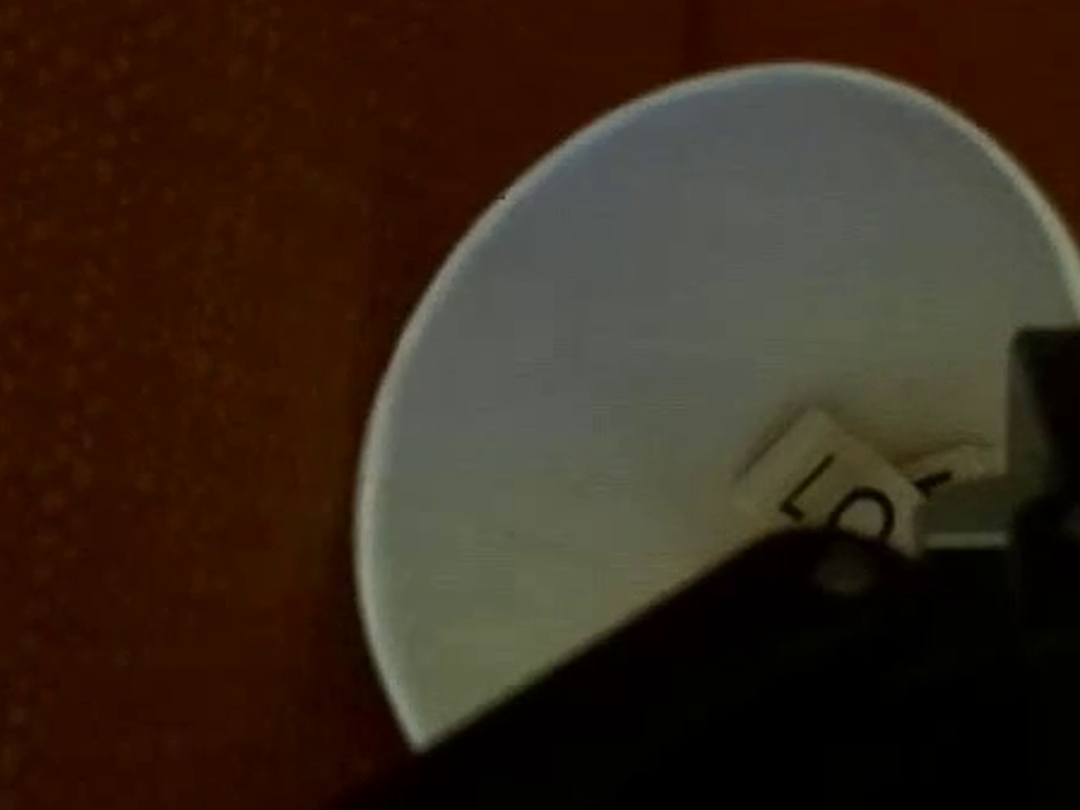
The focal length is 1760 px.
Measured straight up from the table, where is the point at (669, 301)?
11.1 centimetres
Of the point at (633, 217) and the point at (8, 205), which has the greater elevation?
The point at (8, 205)
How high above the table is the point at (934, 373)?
9.2 centimetres
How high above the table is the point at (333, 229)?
11.9 centimetres
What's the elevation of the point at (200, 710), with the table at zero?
13.2 centimetres
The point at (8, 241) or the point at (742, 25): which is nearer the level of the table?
The point at (742, 25)
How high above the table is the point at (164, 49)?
15.2 centimetres
